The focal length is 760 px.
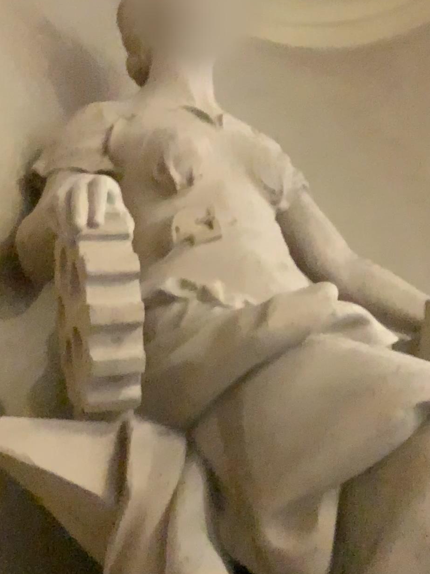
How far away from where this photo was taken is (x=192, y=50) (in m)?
2.67

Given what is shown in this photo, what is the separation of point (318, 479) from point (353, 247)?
92.9 inches

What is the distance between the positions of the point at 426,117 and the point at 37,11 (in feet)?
6.56

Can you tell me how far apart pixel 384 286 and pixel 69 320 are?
117cm

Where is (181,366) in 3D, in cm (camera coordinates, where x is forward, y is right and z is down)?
(169, -8, 18)

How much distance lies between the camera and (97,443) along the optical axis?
1.62 meters

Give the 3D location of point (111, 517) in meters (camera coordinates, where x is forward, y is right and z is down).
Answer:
(1.61, -0.22, 0.50)

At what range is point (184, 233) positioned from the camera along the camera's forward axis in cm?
222

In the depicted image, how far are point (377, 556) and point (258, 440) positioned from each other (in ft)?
1.12

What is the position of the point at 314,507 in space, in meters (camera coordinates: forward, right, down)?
(1.43, 0.19, 0.42)

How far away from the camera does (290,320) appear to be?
1.64 m

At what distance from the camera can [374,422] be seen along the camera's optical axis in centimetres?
141

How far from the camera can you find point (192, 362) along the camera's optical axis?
65.9 inches

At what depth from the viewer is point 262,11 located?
421 centimetres

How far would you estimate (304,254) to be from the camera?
2630 millimetres

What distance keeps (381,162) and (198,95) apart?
59.1 inches

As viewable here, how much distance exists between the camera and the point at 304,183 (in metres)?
3.18

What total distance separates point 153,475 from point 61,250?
0.54 m
